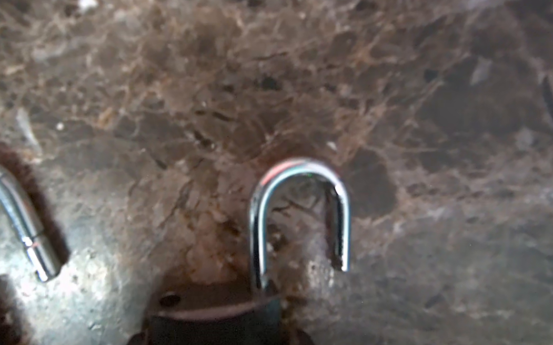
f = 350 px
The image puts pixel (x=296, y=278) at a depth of 10 cm.
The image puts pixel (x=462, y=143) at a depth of 10 cm.
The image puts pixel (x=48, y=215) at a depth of 8 cm.
